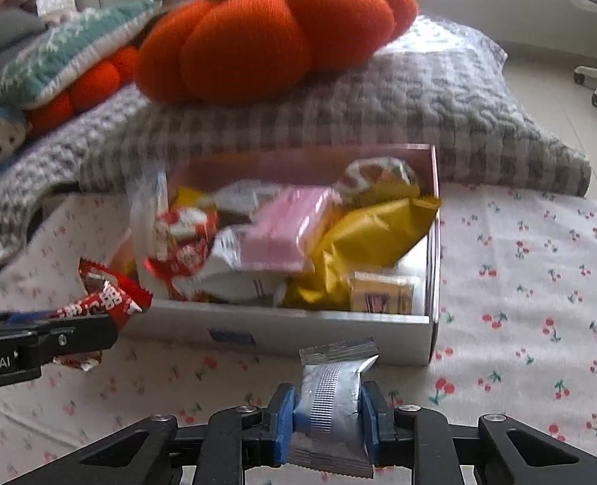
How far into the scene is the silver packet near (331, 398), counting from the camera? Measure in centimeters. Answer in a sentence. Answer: The silver packet near (331, 398) has a depth from the camera of 12.0 centimetres.
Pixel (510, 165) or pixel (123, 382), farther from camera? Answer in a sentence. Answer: Between pixel (123, 382) and pixel (510, 165), the one that lies farther from the camera is pixel (510, 165).
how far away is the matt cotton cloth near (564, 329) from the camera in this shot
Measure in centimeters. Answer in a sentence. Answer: The camera's distance to the matt cotton cloth near (564, 329) comes out to 21.7 centimetres.
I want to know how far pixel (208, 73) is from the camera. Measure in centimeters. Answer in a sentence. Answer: Seen from the camera, pixel (208, 73) lies at a depth of 38.0 centimetres.
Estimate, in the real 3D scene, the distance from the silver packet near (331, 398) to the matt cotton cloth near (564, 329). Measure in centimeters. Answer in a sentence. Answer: The segment joining the silver packet near (331, 398) and the matt cotton cloth near (564, 329) has a length of 19.5 centimetres.
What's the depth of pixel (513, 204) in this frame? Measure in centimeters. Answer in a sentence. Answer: The distance from the camera to pixel (513, 204) is 32.1 centimetres.
